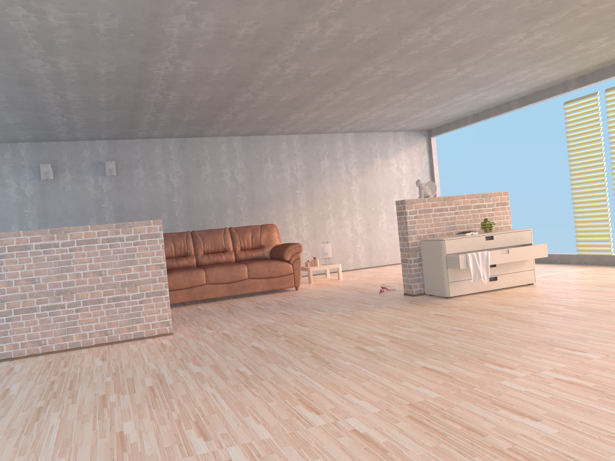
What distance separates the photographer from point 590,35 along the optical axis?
5.23 m

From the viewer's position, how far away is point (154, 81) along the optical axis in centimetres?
538

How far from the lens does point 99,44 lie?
4.24 m

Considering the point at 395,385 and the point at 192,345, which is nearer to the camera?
the point at 395,385

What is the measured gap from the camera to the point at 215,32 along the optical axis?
4229 mm

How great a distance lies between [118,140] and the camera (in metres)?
8.20

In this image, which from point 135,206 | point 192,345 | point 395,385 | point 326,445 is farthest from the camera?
point 135,206

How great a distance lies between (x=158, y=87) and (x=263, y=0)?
7.39 feet

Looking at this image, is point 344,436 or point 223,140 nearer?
point 344,436

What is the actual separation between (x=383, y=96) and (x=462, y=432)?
555 cm

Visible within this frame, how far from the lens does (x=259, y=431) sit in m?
2.31

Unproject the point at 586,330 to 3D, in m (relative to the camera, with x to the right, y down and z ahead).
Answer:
(1.86, 0.67, 3.56)

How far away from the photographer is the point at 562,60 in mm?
6068

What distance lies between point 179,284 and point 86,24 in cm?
361

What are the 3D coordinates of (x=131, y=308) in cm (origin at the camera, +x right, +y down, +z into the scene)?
(-157, 70, 474)

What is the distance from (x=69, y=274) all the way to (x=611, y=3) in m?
5.09

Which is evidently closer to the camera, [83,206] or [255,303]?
[255,303]

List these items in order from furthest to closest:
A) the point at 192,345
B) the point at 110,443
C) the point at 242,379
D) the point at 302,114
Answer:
the point at 302,114
the point at 192,345
the point at 242,379
the point at 110,443

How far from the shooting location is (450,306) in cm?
496

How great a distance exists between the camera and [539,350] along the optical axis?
3184 millimetres

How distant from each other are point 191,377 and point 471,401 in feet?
5.65

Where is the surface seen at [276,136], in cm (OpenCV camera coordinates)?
(-53, -161, 911)

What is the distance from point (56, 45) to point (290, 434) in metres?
3.57
